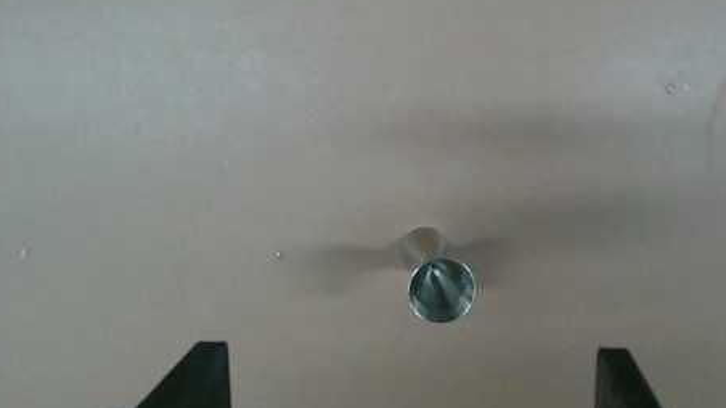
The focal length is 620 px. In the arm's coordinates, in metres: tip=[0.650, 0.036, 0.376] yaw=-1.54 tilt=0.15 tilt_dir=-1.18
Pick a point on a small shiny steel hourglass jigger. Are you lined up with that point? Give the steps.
Small shiny steel hourglass jigger: pixel (440, 291)
Spot straight below the gripper: (380, 198)
Gap right in the picture ≈ 0.039 m
Gap up in the picture ≈ -0.055 m
Picture right, in the arm's axes = (cos(yaw), sin(yaw)) = (cos(-1.54), sin(-1.54)) = (0.031, -1.000)
Picture up, in the arm's axes = (-sin(yaw), cos(yaw)) = (1.000, 0.031)
Move = gap right · picture right + gap up · picture up = 0.039 · (0.031, -1.000) + (-0.055) · (1.000, 0.031) = (-0.054, -0.041) m
Goal = tip + move = (0.650, 0.036) + (-0.054, -0.041) = (0.596, -0.005) m
Distance to move = √((-0.054)² + (-0.041)²) = 0.068 m
Lined up (within 0.02 m)? 0.068 ≥ 0.02, so no
